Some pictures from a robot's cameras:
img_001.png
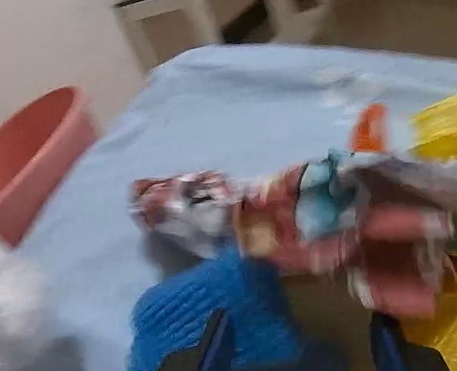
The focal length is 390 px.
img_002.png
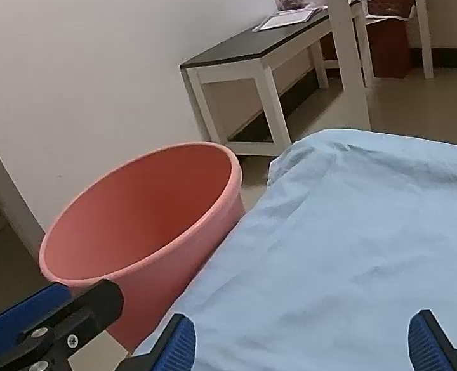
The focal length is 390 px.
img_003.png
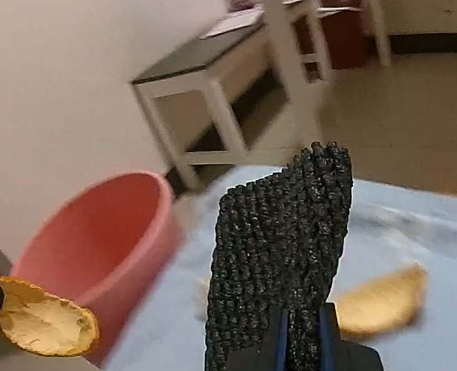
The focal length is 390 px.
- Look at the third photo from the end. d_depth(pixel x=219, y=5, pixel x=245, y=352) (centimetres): 140.9
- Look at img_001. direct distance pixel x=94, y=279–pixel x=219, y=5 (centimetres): 154.4
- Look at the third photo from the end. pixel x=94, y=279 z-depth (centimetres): 22.1
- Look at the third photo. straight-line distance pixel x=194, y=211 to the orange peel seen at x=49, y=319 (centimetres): 112.3
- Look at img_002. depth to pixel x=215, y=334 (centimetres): 25.2
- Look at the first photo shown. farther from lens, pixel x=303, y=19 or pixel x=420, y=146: pixel x=303, y=19
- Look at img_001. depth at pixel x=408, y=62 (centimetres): 23.5
